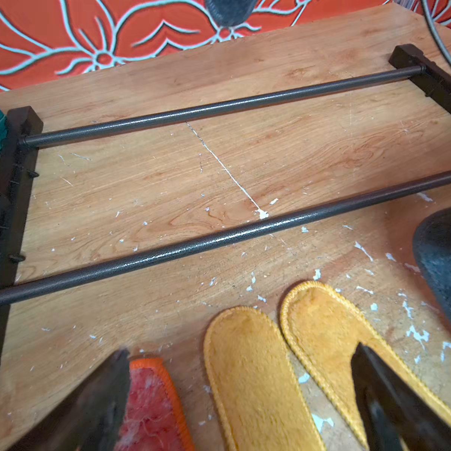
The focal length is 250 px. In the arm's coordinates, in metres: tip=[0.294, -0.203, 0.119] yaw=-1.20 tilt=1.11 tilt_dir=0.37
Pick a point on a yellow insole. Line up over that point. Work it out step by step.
Yellow insole: at (266, 420)
Spot straight below the gripper: (232, 388)
Offset right in the picture ≈ 0.023 m
Offset up in the picture ≈ -0.016 m
Picture right, in the arm's axes = (cos(yaw), sin(yaw)) = (cos(-1.20), sin(-1.20)) = (0.362, -0.932)
Picture up, in the arm's axes = (-sin(yaw), cos(yaw)) = (0.932, 0.362)
Move = offset right × picture right + offset up × picture up = 0.023 × (0.362, -0.932) + (-0.016) × (0.932, 0.362) = (-0.007, -0.027) m
New position = tip + move = (0.294, -0.203) + (-0.007, -0.027) = (0.287, -0.230) m
Length of the move = √((-0.007)² + (-0.027)²) = 0.028 m
Already lined up (within 0.02 m)? 0.028 ≥ 0.02, so no
